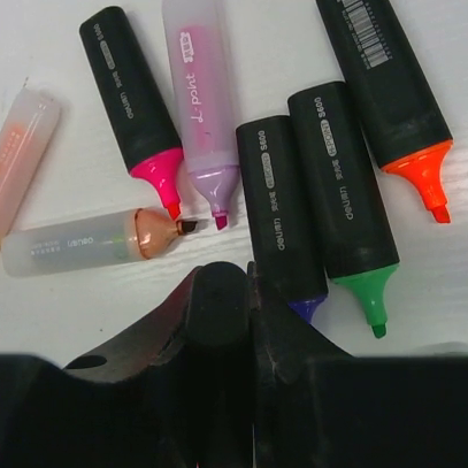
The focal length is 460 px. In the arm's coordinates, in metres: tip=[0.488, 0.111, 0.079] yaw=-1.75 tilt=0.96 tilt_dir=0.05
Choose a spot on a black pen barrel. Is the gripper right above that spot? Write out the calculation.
Black pen barrel: pixel (220, 308)
Where the gripper would land: (267, 266)
Gap right in the picture ≈ 0.014 m (as if seen from straight overhead; perspective puts the point's pixel left of the landing spot)
Gap up in the picture ≈ -0.004 m
Picture right, in the arm's axes = (cos(yaw), sin(yaw)) = (cos(-1.75), sin(-1.75)) = (-0.178, -0.984)
Picture up, in the arm's axes = (-sin(yaw), cos(yaw)) = (0.984, -0.178)
Move = gap right · picture right + gap up · picture up = 0.014 · (-0.178, -0.984) + (-0.004) · (0.984, -0.178) = (-0.006, -0.013) m
New position = tip + move = (0.488, 0.111) + (-0.006, -0.013) = (0.482, 0.098) m
Length of the move = √((-0.006)² + (-0.013)²) = 0.014 m
Lined up (within 0.02 m)? 0.014 < 0.02, so yes
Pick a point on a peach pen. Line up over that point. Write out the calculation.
Peach pen: pixel (6, 174)
Where the gripper would land: (267, 266)
Gap right in the picture ≈ -0.126 m
Gap up in the picture ≈ 0.043 m
Picture right, in the arm's axes = (cos(yaw), sin(yaw)) = (cos(-1.75), sin(-1.75)) = (-0.178, -0.984)
Picture up, in the arm's axes = (-sin(yaw), cos(yaw)) = (0.984, -0.178)
Move = gap right · picture right + gap up · picture up = -0.126 · (-0.178, -0.984) + 0.043 · (0.984, -0.178) = (0.065, 0.116) m
New position = tip + move = (0.488, 0.111) + (0.065, 0.116) = (0.553, 0.227) m
Length of the move = √(0.065² + 0.116²) = 0.133 m
Lined up to begin with (within 0.02 m)? 0.133 ≥ 0.02, so no
